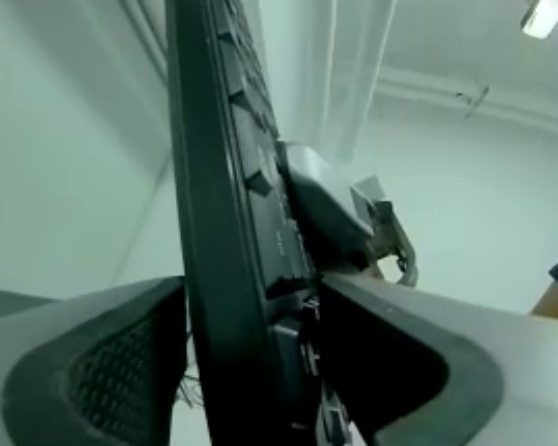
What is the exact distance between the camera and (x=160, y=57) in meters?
0.91

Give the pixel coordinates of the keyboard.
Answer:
(220, 223)

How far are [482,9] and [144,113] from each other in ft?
7.06

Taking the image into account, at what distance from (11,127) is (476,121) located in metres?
2.78

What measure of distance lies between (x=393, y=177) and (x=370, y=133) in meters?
0.38

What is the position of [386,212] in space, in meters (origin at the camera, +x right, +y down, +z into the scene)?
(0.076, -0.005, 0.222)

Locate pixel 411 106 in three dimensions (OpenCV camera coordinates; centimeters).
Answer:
(106.9, -86.4, 227.2)

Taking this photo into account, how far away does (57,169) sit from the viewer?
2.213 feet

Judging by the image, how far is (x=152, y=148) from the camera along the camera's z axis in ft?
3.68

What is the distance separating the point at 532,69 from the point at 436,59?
0.77m

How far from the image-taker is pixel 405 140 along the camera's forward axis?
2.19 metres

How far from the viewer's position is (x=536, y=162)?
2051mm

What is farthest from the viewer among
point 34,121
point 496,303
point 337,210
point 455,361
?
point 496,303

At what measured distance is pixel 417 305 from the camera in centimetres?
8.8

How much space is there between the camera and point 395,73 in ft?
7.24

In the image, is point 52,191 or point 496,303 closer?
point 52,191

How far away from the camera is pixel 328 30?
3.180ft

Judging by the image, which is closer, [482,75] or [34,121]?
[34,121]
